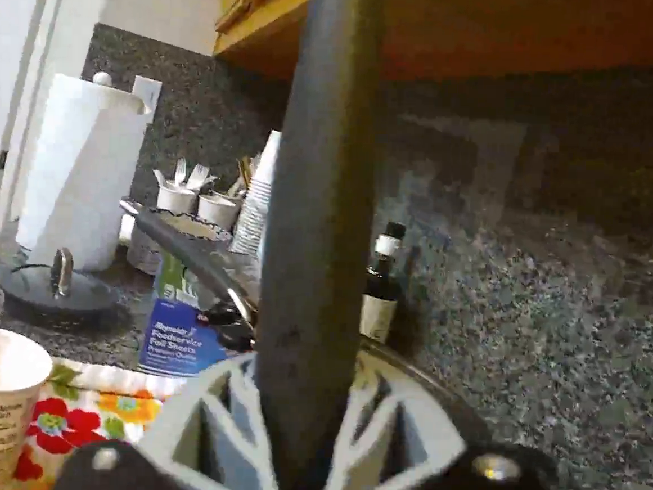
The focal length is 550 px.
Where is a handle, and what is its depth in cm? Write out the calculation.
Pixel: (319, 224)
Opposite edges: (270, 212), (370, 223)
Apparent span = √((370 − 270)² + (223 − 212)²) = 101 px
Real span ≈ 1.7 cm
Distance = focal length × real span / apparent span = 550 × 1.7 / 101 = 9.3 cm
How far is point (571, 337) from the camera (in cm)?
51.2
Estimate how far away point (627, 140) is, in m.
0.503
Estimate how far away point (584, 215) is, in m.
0.535
